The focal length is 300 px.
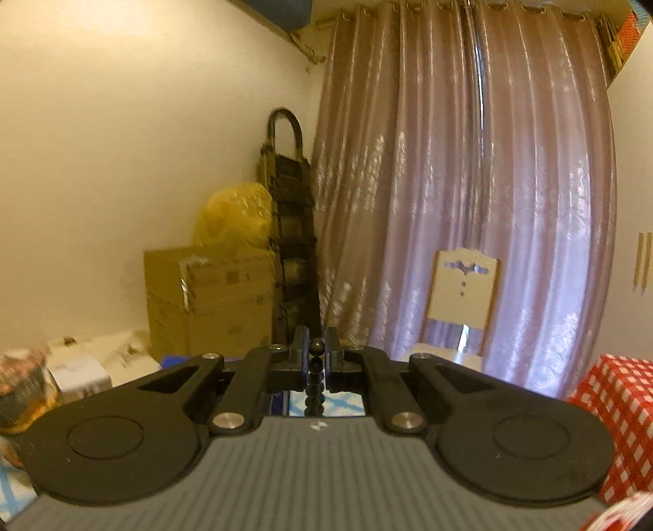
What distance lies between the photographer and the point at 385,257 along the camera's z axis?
1.75 m

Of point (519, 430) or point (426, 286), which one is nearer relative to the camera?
point (519, 430)

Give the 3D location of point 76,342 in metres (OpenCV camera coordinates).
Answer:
(-0.962, 0.331, 0.895)

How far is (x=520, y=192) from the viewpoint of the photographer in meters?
1.34

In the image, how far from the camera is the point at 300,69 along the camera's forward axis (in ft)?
6.17

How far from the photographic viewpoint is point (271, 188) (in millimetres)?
1664

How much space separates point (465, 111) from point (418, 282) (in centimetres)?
103.2

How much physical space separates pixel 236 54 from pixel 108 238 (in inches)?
47.33

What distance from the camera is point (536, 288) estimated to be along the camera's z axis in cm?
132.8

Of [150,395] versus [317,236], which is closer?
[150,395]

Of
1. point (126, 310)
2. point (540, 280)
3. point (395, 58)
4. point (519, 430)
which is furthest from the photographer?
point (395, 58)

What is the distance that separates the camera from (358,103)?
1.81 m

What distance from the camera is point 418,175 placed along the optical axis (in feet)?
5.36

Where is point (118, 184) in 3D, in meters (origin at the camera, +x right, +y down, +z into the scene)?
(-0.811, -0.301, 1.023)

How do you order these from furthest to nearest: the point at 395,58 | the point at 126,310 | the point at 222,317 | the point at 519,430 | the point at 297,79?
1. the point at 297,79
2. the point at 395,58
3. the point at 126,310
4. the point at 222,317
5. the point at 519,430

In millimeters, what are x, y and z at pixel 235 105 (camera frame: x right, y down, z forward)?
(-451, -836, 1477)

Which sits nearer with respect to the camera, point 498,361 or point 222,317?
point 222,317

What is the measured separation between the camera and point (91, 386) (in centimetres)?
48.1

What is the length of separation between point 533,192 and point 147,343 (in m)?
1.99

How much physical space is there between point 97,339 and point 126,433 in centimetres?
128.9

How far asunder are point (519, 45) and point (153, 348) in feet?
8.10

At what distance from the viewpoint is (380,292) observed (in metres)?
1.77

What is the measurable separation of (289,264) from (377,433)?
1794 millimetres
